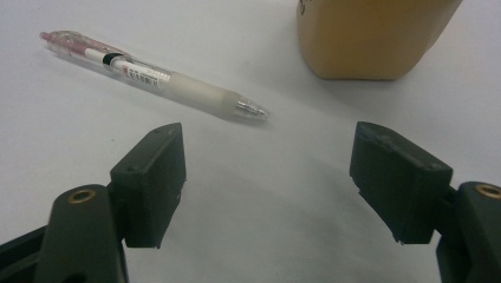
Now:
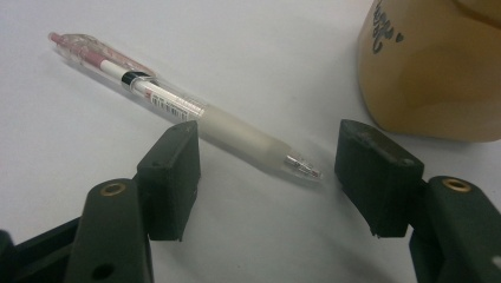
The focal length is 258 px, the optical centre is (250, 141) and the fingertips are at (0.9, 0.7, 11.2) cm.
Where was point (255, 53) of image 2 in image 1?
[213, 32]
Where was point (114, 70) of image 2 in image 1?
[95, 55]
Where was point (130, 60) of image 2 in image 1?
[109, 46]
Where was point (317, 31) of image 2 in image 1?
[265, 10]
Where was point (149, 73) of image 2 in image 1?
[125, 54]
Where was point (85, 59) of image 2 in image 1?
[72, 49]
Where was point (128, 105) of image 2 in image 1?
[111, 82]
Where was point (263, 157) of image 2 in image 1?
[219, 107]
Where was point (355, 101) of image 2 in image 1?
[299, 62]
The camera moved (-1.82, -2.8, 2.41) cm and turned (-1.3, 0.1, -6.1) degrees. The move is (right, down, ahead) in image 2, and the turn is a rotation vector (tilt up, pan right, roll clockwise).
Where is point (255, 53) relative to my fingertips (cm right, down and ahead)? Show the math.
In image 1: (213, 32)
Lens distortion: small
Corrected for the turn = (213, 32) rotated by (1.3, -0.1, 6.1) degrees = (224, 22)
Parallax in x = 224 - 255 = -31 px
Pixels from centre = 224 - 250 = -26 px
Depth = (focal length * move right - pixels from centre * move ahead) / parallax = (258 * (-1.82) - (-26) * 2.41) / (-31) = (-469.56 - (-62.66)) / (-31) = -406.9 / (-31) = 13.1 cm
Right of the camera = (x - centre x) * depth / focal length = (255 - 250) * 13.1 / 258 = 0.3 cm
Down from the camera = (y - centre y) * depth / focal length = (53 - 141) * 13.1 / 258 = -4.5 cm
Offset = (right, down, depth) - fingertips = (0.3, -4.5, 13.1) - (0.9, 0.7, 11.2) = (-0.6, -5.2, 1.9) cm
Would the fingertips close on that exact spot? no
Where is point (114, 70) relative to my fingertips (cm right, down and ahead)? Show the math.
In image 1: (95, 55)
Lens distortion: small
Corrected for the turn = (95, 55) rotated by (1.3, -0.1, 6.1) degrees = (103, 32)
Parallax in y = 32 - 70 = -38 px
Pixels from centre = 32 - 141 = -109 px
Depth = (focal length * move down - pixels from centre * move ahead) / parallax = (258 * (-2.8) - (-109) * 2.41) / (-38) = (-722.4 - (-262.69)) / (-38) = -459.71 / (-38) = 12.1 cm
Right of the camera = (x - centre x) * depth / focal length = (114 - 250) * 12.1 / 258 = -6.4 cm
Down from the camera = (y - centre y) * depth / focal length = (70 - 141) * 12.1 / 258 = -3.3 cm
Offset = (right, down, depth) - fingertips = (-6.4, -3.3, 12.1) - (0.9, 0.7, 11.2) = (-7.3, -4.0, 0.9) cm
Would the fingertips close on that exact spot? no
